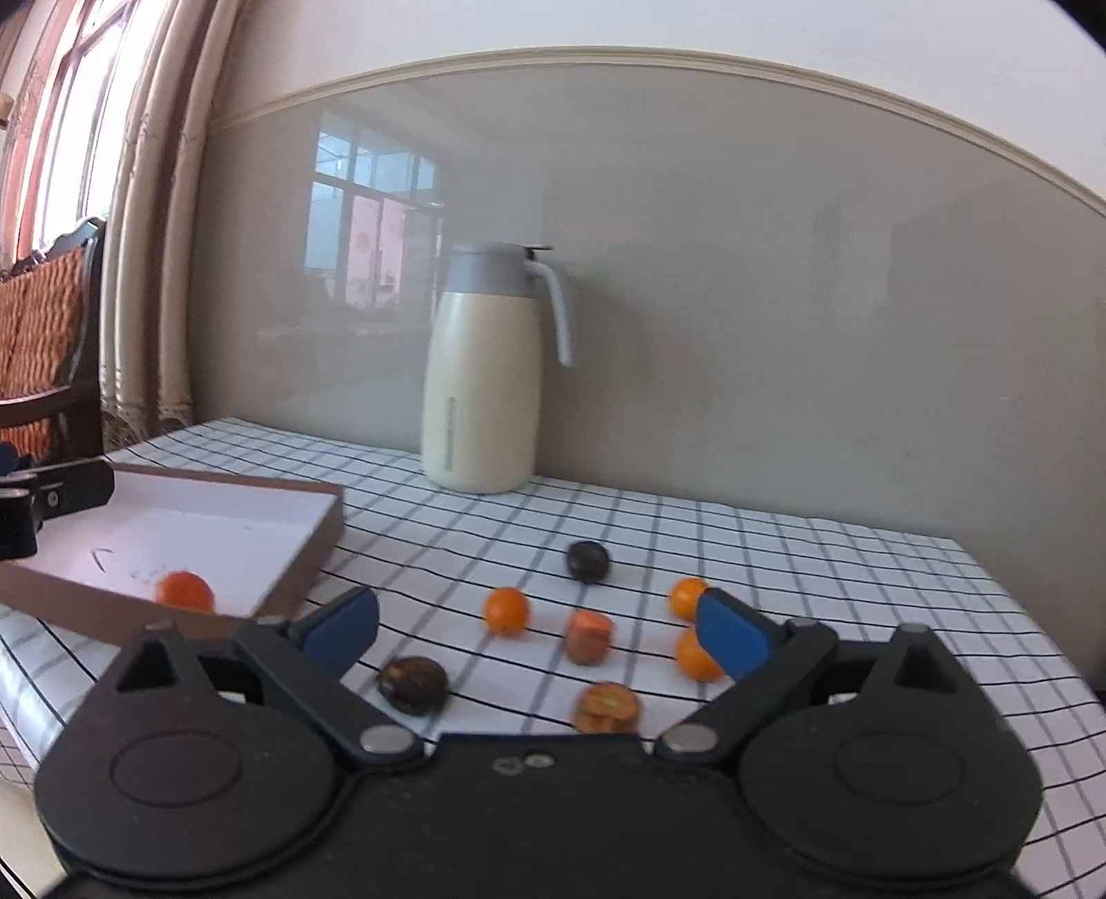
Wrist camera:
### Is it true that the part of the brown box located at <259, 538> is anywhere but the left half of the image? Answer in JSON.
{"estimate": "no"}

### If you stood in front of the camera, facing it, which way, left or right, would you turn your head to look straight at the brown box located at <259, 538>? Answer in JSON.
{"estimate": "right"}

